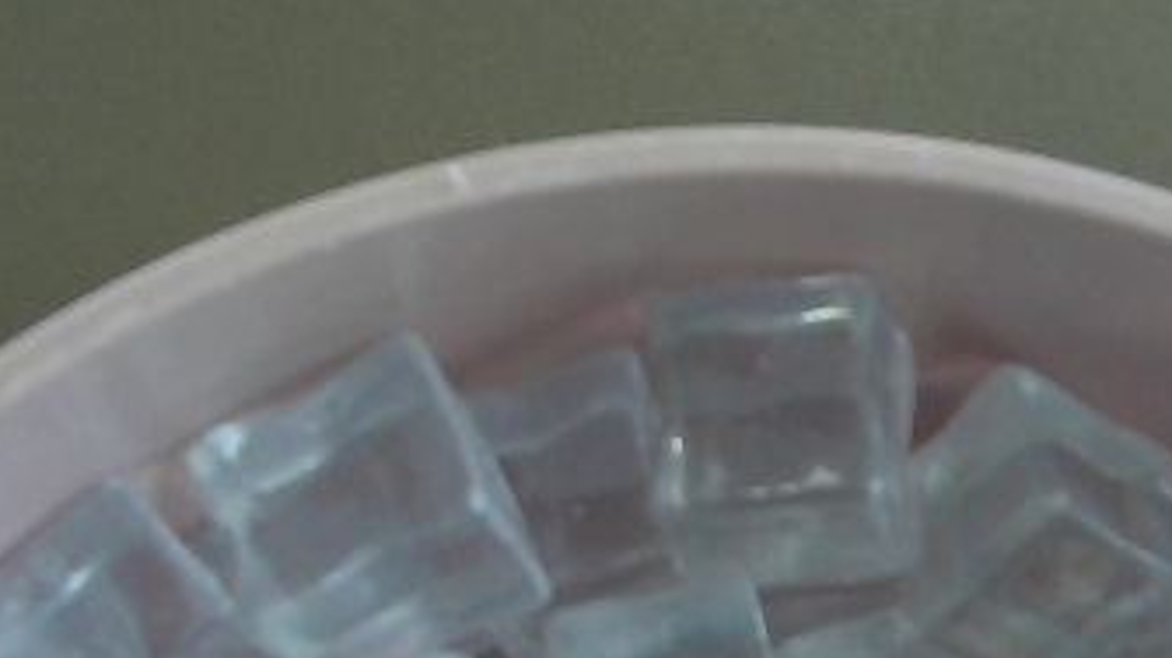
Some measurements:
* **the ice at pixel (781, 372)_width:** 22 millimetres
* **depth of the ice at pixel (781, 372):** 149 millimetres
